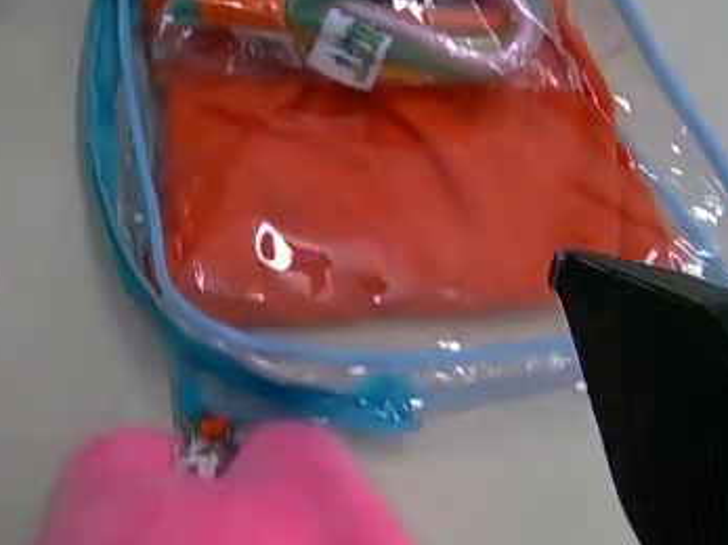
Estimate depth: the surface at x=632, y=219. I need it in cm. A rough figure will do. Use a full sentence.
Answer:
The distance between the lens and the surface at x=632, y=219 is 28 cm.
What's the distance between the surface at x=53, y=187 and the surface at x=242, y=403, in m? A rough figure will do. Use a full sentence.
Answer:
The real-world distance between the surface at x=53, y=187 and the surface at x=242, y=403 is approximately 0.11 m.
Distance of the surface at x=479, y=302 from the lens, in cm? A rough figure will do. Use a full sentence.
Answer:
The surface at x=479, y=302 is at a depth of 25 cm.
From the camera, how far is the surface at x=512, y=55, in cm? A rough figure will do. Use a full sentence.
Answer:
The camera sees the surface at x=512, y=55 at a depth of 29 cm.
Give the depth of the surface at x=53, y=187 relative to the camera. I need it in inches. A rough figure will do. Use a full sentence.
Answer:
The estimated depth of the surface at x=53, y=187 from the camera is 11 in.
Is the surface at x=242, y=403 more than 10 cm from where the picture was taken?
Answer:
yep
